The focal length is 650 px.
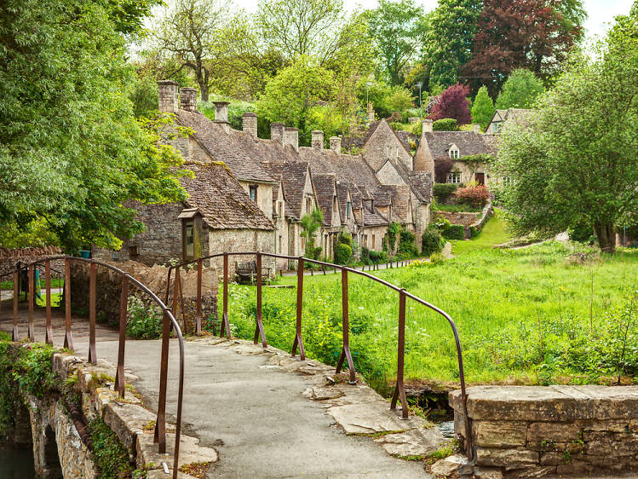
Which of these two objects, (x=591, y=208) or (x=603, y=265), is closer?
(x=603, y=265)

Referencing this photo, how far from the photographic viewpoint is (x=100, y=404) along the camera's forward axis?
7428 millimetres

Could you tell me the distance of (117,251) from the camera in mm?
30962

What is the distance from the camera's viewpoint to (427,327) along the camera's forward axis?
1841cm

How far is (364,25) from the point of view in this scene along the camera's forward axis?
74003 millimetres

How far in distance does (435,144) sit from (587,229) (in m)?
37.1

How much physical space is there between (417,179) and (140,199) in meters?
49.7

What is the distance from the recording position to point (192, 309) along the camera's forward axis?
12.9 meters

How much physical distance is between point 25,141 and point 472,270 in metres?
22.2

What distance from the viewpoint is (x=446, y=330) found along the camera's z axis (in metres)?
18.2

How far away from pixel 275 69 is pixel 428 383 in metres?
63.7

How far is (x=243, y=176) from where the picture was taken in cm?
3715

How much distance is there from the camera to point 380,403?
7196 mm

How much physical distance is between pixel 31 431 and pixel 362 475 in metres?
10.4

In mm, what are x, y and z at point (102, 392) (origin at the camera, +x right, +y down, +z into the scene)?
(-2566, 1813, 7678)

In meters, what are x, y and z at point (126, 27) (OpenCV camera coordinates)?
(-6.11, -6.72, 20.54)

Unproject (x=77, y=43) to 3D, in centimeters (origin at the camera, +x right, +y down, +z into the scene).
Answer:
(-560, -454, 1504)

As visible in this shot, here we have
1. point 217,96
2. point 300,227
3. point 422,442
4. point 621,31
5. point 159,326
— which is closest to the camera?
point 422,442

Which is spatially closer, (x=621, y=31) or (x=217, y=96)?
(x=621, y=31)

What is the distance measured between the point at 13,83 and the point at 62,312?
654 centimetres

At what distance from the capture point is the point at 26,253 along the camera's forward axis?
32959 mm

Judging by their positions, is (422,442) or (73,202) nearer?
(422,442)

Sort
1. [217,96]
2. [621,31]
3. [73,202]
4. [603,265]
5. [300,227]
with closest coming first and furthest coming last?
[73,202] → [603,265] → [621,31] → [300,227] → [217,96]
